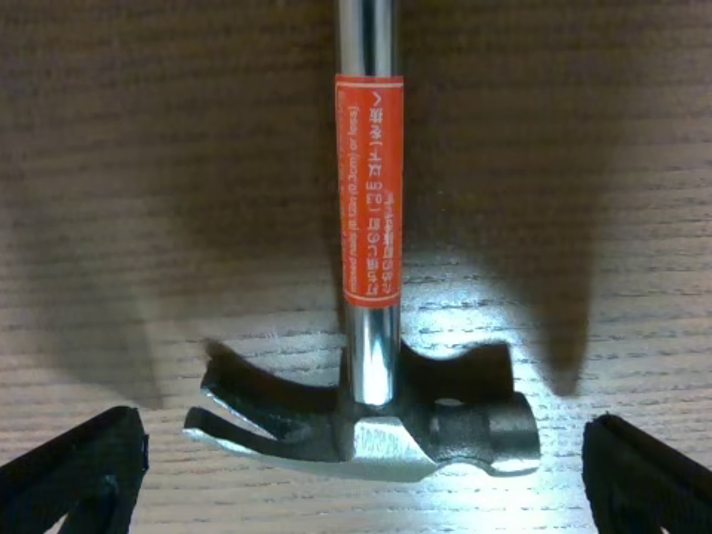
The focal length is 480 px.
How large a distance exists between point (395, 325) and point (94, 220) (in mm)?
57

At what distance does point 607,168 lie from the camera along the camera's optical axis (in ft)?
0.266

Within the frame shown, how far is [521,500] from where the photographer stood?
0.381 feet

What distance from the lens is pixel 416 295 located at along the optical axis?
0.303ft

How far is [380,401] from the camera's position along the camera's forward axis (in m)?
0.088

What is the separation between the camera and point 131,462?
9.2cm

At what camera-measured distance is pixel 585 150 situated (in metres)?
0.080

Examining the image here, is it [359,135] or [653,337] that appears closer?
[359,135]

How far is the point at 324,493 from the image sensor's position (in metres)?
0.116

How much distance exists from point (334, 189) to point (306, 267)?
16 mm

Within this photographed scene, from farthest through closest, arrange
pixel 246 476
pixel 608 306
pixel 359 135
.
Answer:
pixel 246 476 → pixel 608 306 → pixel 359 135

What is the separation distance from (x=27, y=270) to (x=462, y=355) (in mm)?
86

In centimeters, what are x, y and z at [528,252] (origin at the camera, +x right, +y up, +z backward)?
(3.2, 0.3, -8.8)

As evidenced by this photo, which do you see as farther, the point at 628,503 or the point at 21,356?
the point at 21,356

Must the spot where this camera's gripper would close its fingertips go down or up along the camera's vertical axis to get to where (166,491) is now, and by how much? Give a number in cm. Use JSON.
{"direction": "down", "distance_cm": 2.1}

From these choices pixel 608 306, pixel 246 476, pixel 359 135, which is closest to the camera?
pixel 359 135

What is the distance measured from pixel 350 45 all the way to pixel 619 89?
0.044 meters

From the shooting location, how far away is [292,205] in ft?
0.280

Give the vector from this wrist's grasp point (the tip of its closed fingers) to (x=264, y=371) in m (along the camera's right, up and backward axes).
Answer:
(-0.020, 0.012, -0.006)

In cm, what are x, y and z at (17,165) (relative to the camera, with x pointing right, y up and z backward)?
(-5.8, 1.7, -8.3)

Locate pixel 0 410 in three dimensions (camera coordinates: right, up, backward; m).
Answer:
(-0.078, -0.032, -0.107)

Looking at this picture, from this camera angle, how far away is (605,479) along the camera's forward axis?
0.086 meters

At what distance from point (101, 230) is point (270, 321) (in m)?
0.035

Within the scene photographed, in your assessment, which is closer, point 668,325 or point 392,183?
point 392,183

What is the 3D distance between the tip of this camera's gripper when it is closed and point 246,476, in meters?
0.037

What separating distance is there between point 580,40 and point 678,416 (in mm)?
83

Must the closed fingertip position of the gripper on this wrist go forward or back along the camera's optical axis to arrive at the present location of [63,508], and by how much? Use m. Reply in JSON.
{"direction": "back", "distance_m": 0.023}
